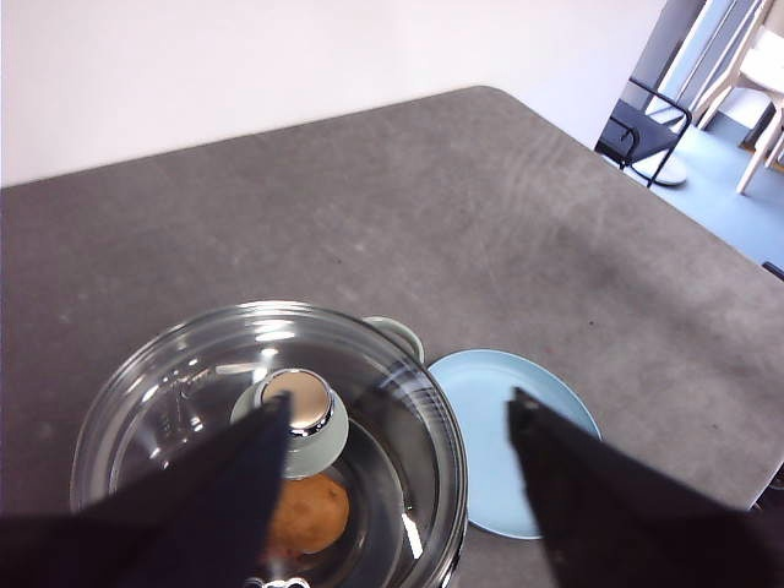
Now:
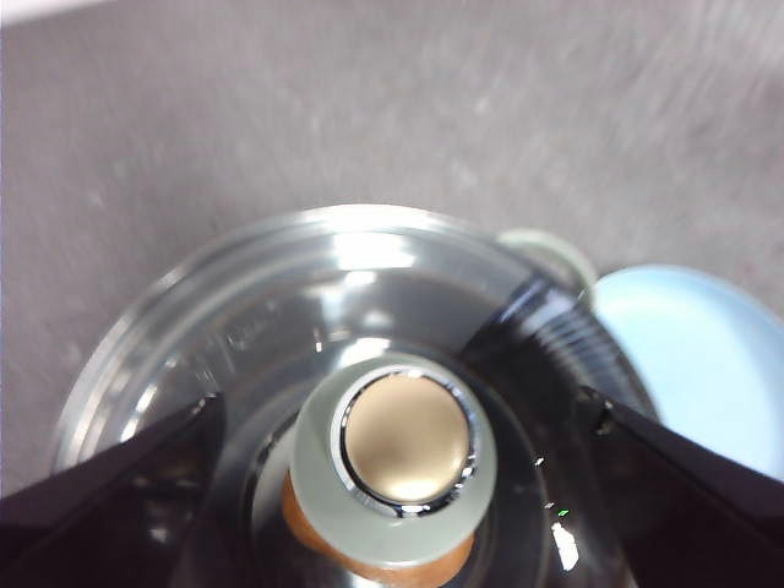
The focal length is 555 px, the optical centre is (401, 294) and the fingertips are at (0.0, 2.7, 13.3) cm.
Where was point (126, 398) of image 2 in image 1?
[121, 419]
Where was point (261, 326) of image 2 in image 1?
[203, 381]
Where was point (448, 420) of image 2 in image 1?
[318, 392]
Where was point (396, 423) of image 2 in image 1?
[290, 393]
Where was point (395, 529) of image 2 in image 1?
[296, 453]
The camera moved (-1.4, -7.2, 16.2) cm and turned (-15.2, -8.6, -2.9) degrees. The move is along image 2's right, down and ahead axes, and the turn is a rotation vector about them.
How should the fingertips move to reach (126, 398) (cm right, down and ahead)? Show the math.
Match in image 1: (121, 419)
Lens distortion: small
Without the rotation = (121, 419) rotated by (15.2, 8.6, 2.9) degrees = (222, 255)
Parallax in y = 255 - 398 = -143 px
Pixels from centre = 255 - 294 = -39 px
Depth = (focal length · move down - pixels from centre · move ahead) / parallax = (555 · (-7.2) - (-39) · 16.2) / (-143) = (-3996 - (-631.8)) / (-143) = -3364.2 / (-143) = 23.5 cm
Right of the camera = (x - centre x) · depth / focal length = (126 - 401) · 23.5 / 555 = -11.6 cm
Down from the camera = (y - centre y) · depth / focal length = (398 - 294) · 23.5 / 555 = 4.4 cm
Offset = (right, down, depth) - fingertips = (-11.6, 4.4, 23.5) - (0.0, 2.7, 13.3) = (-11.6, 1.7, 10.2) cm
Between the fingers? no
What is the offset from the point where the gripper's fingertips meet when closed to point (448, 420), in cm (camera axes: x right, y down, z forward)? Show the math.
Match in image 1: (318, 392)
Lens distortion: small
Without the rotation = (318, 392) rotated by (15.2, 8.6, 2.9) degrees = (402, 241)
Parallax in y = 241 - 420 = -179 px
Pixels from centre = 241 - 294 = -53 px
Depth = (focal length · move down - pixels from centre · move ahead) / parallax = (555 · (-7.2) - (-53) · 16.2) / (-179) = (-3996 - (-858.6)) / (-179) = -3137.4 / (-179) = 17.5 cm
Right of the camera = (x - centre x) · depth / focal length = (448 - 401) · 17.5 / 555 = 1.5 cm
Down from the camera = (y - centre y) · depth / focal length = (420 - 294) · 17.5 / 555 = 4.0 cm
Offset = (right, down, depth) - fingertips = (1.5, 4.0, 17.5) - (0.0, 2.7, 13.3) = (1.5, 1.3, 4.2) cm
Between the fingers? no
